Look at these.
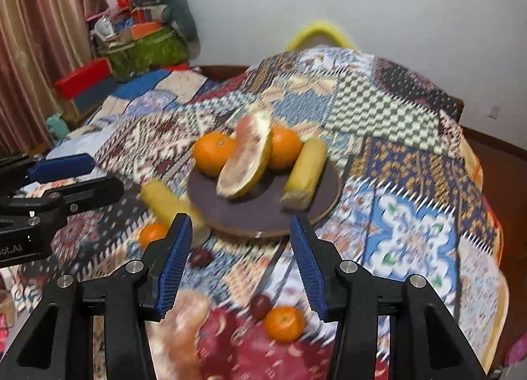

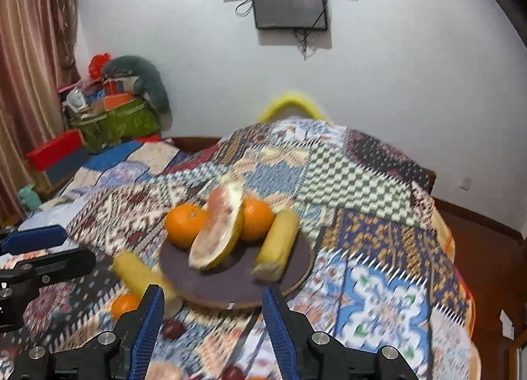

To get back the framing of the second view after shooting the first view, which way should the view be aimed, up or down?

up

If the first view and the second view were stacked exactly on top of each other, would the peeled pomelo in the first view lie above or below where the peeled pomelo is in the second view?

above

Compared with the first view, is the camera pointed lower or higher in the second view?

higher

